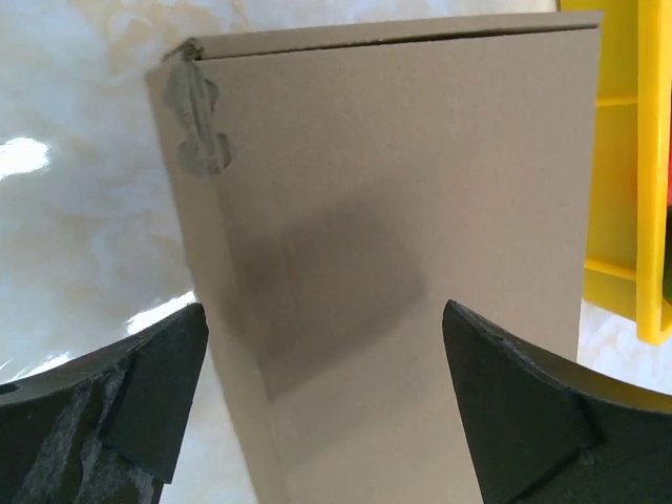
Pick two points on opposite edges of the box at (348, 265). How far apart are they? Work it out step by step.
True span ≈ 19.3 cm
Opposite edges: (192, 273), (584, 255)
Span in pixels = √((584 − 192)² + (273 − 255)²) = 392 px
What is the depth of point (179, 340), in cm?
11.9
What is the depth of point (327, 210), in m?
0.13
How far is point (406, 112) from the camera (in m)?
0.14
